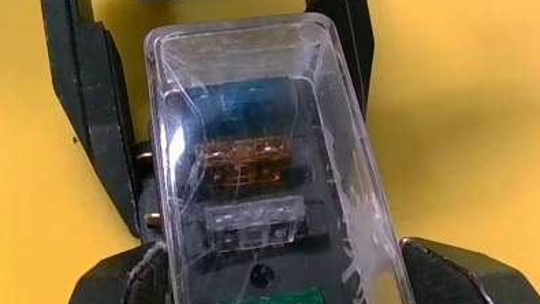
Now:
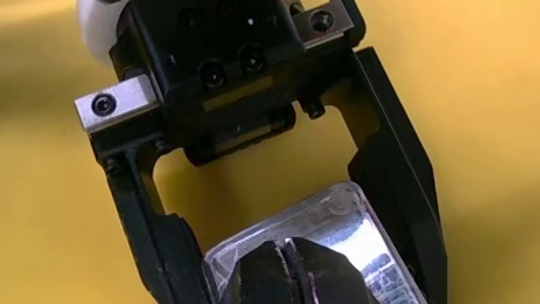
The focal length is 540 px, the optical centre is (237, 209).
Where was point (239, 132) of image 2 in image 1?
out of view
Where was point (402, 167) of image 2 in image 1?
[346, 34]
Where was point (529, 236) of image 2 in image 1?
[448, 138]
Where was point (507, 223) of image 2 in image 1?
[431, 122]
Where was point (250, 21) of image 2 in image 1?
out of view
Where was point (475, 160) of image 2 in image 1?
[417, 59]
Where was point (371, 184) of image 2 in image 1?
hidden
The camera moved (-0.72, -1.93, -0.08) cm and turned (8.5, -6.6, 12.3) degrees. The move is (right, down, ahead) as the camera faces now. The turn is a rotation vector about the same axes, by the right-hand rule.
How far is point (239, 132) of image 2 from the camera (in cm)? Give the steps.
In image 1: out of view, so can't triangulate
Depth ~ 16.1 cm
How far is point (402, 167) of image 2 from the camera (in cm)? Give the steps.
In image 1: (346, 34)
Lens distortion: small
With the camera's turn undone = (346, 34) rotated by (-8.5, 6.6, -12.3) degrees = (375, 90)
Disparity in y = 90 - 167 = -77 px
Pixels from centre = 90 - 209 = -119 px
Depth = (focal length * move down - pixels from centre * move ahead) / disparity = (540 * (-1.93) - (-119) * (-0.08)) / (-77) = (-1042.2 - 9.52) / (-77) = -1051.72 / (-77) = 13.7 cm
